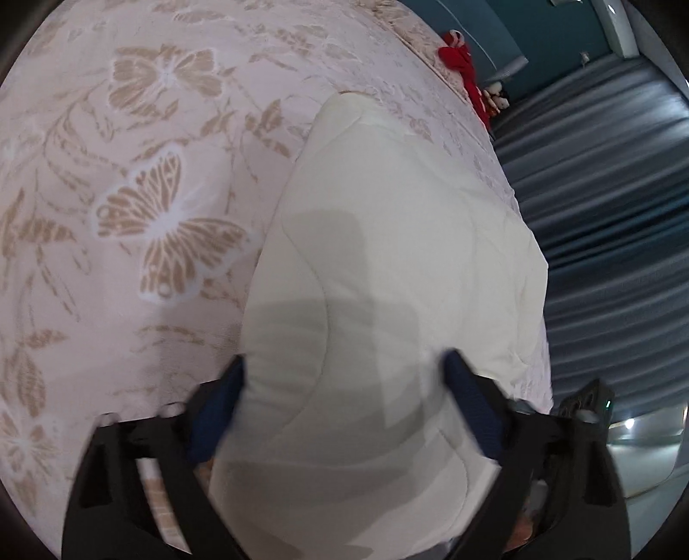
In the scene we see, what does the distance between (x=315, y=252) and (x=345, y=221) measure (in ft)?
0.07

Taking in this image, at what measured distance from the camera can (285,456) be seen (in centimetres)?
10.1

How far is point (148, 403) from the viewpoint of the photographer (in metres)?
0.10

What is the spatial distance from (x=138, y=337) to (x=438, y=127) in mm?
687

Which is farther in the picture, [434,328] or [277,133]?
[277,133]

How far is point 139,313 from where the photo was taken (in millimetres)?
112

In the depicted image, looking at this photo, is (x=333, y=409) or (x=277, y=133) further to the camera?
(x=277, y=133)

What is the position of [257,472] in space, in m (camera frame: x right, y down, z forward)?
(-0.041, 0.092, 0.097)

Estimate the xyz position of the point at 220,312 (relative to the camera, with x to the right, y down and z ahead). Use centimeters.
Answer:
(-7.4, 1.9, 14.5)

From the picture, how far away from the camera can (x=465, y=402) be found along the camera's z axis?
9.3 centimetres

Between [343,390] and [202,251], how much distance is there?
0.380 ft

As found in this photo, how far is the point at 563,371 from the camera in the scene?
0.97 meters

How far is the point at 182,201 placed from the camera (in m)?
0.14

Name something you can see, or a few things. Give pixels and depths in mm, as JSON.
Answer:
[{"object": "red cloth", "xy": [465, 73], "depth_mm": 1013}]

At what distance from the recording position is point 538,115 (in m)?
1.34

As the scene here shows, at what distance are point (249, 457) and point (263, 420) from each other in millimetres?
23

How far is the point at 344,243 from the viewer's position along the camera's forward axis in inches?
4.90
